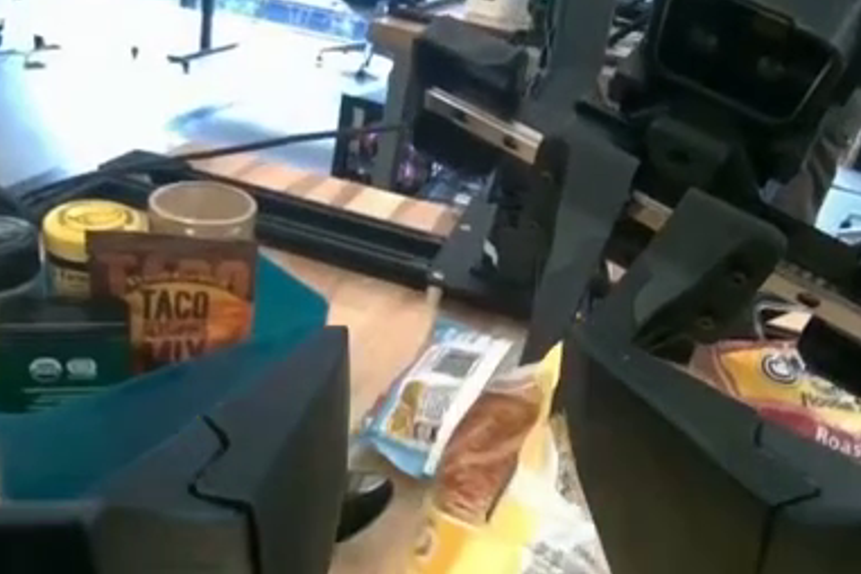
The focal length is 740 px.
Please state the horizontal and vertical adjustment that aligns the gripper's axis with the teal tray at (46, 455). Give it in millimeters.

Left 165 mm, down 144 mm.

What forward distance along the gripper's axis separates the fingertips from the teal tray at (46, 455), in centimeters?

16.8 cm.

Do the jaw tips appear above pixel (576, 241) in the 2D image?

No.

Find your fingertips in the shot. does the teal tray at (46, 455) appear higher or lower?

Lower.

